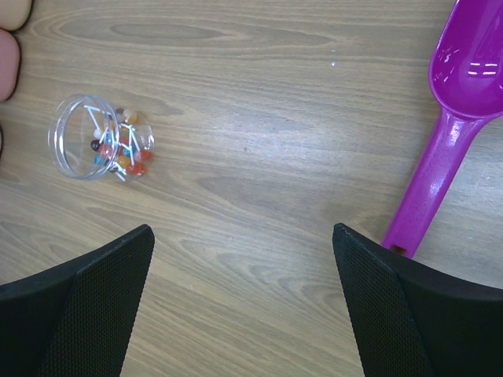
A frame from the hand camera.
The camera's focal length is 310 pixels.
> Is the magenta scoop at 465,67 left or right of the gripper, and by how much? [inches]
Just about 6 inches right.
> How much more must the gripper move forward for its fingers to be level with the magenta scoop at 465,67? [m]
Still 0.11 meters.
